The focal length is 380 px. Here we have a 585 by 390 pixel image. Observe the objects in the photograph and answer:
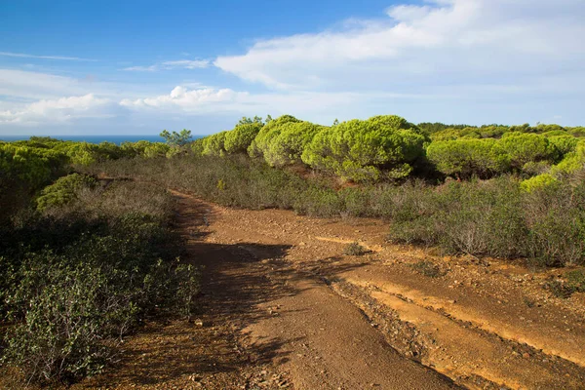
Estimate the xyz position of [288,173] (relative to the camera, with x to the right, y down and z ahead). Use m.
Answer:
(-0.20, -1.02, 17.58)

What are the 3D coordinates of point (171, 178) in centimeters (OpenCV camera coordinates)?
(-654, -87, 2045)

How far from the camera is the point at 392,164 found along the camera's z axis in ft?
47.9

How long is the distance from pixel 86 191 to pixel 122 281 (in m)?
7.93

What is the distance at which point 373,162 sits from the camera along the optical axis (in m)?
14.3

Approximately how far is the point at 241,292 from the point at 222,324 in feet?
3.93

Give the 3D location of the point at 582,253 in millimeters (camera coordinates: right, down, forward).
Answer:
(4486, 912, 5871)

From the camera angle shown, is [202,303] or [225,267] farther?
[225,267]

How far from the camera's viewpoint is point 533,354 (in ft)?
13.3

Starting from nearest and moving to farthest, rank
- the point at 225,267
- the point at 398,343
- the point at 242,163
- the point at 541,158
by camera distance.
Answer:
the point at 398,343 → the point at 225,267 → the point at 541,158 → the point at 242,163

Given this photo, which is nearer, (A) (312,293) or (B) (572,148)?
(A) (312,293)

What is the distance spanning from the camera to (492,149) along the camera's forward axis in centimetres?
1377

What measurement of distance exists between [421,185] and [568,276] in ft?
22.5

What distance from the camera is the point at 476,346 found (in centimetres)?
420

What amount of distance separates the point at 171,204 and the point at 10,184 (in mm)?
6366

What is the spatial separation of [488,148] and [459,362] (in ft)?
38.6

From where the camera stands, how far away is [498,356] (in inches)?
157

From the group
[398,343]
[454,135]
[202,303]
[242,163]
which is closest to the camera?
[398,343]

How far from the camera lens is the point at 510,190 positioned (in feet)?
29.7

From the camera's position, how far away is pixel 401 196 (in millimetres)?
10812

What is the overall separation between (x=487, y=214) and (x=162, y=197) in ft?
33.4

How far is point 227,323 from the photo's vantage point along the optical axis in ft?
16.0

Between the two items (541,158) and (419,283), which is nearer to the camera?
(419,283)
